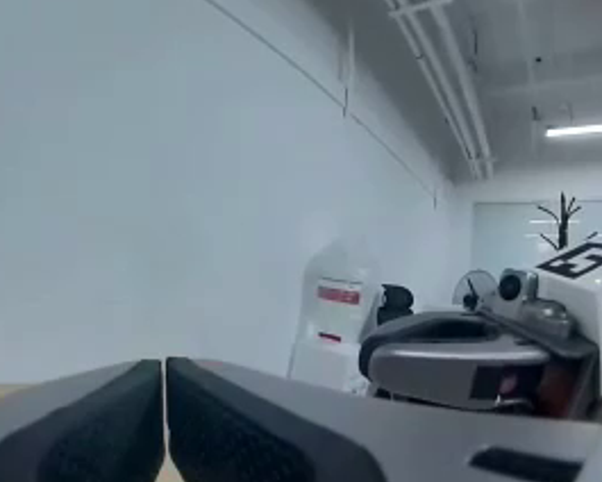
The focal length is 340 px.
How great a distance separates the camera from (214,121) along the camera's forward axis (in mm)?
1178

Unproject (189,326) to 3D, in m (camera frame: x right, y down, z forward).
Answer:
(-0.366, 0.305, 1.150)

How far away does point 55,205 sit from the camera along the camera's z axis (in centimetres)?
70.6

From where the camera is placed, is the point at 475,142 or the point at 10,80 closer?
the point at 10,80

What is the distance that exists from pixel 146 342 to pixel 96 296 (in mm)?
244

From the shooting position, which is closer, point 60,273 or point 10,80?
point 10,80

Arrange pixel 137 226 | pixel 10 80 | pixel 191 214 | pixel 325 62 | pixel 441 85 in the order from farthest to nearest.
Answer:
pixel 441 85 → pixel 325 62 → pixel 191 214 → pixel 137 226 → pixel 10 80

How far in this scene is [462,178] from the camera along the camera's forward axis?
191.81 inches

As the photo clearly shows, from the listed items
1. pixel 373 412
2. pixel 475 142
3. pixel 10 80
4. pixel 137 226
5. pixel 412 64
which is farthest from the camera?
pixel 475 142

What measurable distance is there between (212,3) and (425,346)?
140.8cm

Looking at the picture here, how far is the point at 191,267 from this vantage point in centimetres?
113.5

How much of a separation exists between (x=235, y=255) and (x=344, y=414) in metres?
1.263

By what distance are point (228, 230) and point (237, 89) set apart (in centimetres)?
56.5

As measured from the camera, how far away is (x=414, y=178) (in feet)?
10.843

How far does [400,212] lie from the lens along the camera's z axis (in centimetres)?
299.5

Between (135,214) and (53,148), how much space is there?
12.45 inches

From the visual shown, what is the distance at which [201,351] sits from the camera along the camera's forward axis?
1.210 metres

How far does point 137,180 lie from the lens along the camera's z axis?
91.7cm

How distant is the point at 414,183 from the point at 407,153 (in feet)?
0.974

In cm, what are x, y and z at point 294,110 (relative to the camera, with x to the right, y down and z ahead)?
(-0.8, -62.2, 162.3)

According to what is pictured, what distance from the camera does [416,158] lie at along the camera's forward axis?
11.133 ft

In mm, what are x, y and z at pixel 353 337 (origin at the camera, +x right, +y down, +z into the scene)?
(251, 445, 1690)

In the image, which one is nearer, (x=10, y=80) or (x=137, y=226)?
(x=10, y=80)
